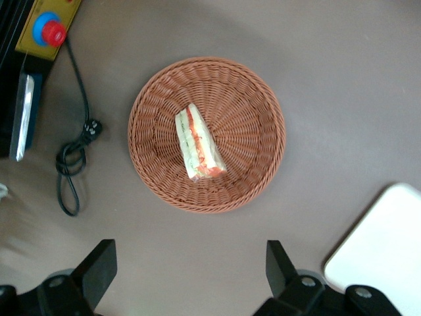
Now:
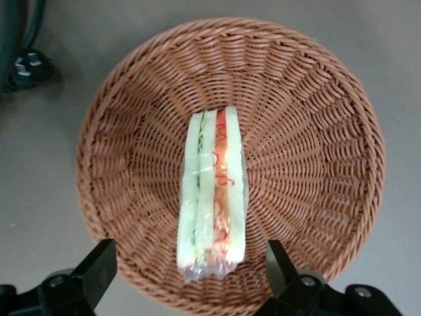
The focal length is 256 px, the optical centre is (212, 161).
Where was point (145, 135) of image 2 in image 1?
[158, 136]
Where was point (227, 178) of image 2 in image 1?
[198, 137]
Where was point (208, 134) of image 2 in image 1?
[185, 121]
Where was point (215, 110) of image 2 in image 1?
[185, 109]
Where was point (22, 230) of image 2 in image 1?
[121, 211]
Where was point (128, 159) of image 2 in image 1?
[155, 151]
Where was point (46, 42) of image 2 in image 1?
[93, 113]
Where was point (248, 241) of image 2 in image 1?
[234, 167]
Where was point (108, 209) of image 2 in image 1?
[156, 178]
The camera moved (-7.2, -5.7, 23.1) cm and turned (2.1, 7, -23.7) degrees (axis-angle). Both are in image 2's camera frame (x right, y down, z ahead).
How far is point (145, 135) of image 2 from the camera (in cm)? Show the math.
Same point in image 1: (158, 136)
Lens distortion: small
Without the rotation = (158, 136) rotated by (-2.1, -7, 23.7) degrees = (139, 118)
Disparity in y = 118 − 135 = -17 px
Pixels from centre = 118 − 161 = -43 px
Depth = (focal length × move down − pixels from centre × move ahead) / disparity = (256 × (-5.7) − (-43) × 23.1) / (-17) = (-1459.2 − (-993.3)) / (-17) = -465.9 / (-17) = 27.4 cm
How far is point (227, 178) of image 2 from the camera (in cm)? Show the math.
Same point in image 1: (198, 137)
Lens distortion: small
Without the rotation = (198, 137) rotated by (-2.1, -7, 23.7) degrees = (176, 136)
Disparity in x = 176 − 227 = -51 px
Pixels from centre = 176 − 212 = -36 px
Depth = (focal length × move right − pixels from centre × move ahead) / disparity = (256 × (-7.2) − (-36) × 23.1) / (-51) = (-1843.2 − (-831.6)) / (-51) = -1011.6 / (-51) = 19.8 cm
